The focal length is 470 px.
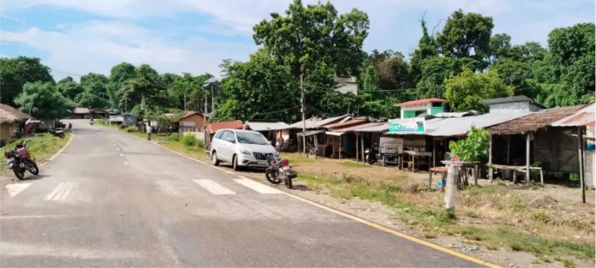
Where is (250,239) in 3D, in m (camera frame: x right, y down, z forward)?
(-0.69, 1.52, 6.77)

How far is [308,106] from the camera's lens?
159 feet

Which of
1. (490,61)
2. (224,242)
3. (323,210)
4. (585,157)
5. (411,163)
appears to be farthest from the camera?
(490,61)

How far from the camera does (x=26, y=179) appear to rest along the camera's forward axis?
14.0 m

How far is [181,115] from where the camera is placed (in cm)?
6450

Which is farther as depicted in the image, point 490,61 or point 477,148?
point 490,61

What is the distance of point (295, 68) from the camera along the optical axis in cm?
5203

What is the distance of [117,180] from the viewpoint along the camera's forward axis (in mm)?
13969

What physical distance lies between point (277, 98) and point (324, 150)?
43.7 feet

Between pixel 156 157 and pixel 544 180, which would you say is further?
pixel 156 157

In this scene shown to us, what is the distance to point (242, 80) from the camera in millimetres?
44438

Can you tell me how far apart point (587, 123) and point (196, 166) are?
1444cm

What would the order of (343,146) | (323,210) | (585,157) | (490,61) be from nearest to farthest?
(323,210) → (585,157) → (343,146) → (490,61)

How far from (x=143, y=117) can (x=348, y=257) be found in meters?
73.1

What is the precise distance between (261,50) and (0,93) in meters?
42.8

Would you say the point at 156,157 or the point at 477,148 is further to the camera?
the point at 156,157

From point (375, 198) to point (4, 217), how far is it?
7.76 m

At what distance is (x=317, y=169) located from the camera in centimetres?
2203

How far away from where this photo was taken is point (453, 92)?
152 ft

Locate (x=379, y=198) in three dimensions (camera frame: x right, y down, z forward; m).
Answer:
(1.99, 1.57, 11.40)

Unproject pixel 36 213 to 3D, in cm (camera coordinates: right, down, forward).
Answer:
(-478, 146, 856)

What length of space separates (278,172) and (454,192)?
20.2ft

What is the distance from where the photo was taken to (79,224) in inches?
301
